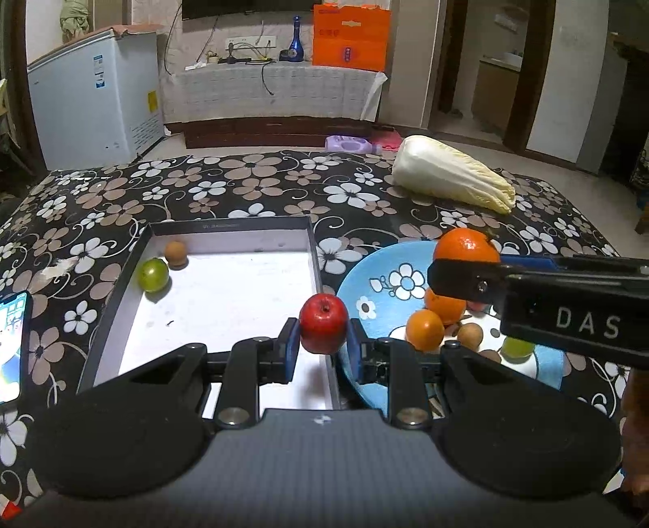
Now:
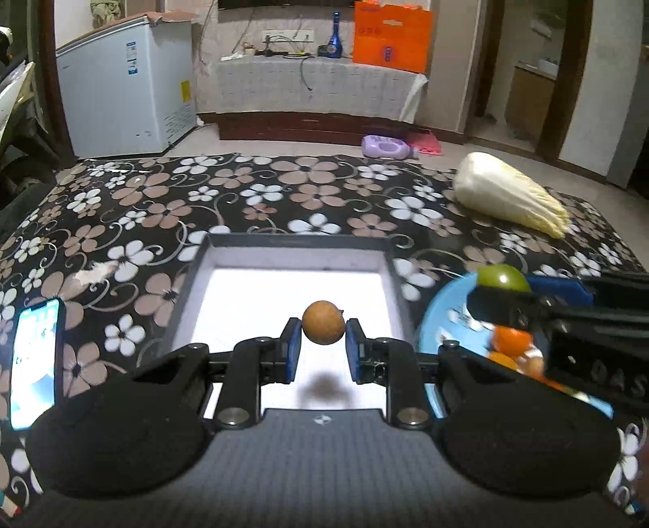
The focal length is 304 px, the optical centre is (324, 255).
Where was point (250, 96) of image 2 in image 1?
[214, 103]
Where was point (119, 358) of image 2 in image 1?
[75, 337]
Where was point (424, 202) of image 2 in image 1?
[362, 187]
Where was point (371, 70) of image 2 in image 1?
[331, 71]
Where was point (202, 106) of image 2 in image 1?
[169, 116]
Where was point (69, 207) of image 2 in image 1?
[38, 214]
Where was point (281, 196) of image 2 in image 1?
[224, 190]
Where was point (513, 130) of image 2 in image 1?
[479, 123]
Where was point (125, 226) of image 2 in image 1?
[85, 226]
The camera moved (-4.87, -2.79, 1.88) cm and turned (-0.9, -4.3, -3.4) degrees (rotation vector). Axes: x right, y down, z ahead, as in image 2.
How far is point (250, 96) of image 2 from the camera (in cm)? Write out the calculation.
In image 1: (214, 103)
Lens distortion: too large to triangulate
Estimated depth ≈ 154.4 cm
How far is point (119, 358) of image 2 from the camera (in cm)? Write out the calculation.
In image 1: (75, 337)
Lens distortion: too large to triangulate
Estimated depth ≈ 20.9 cm
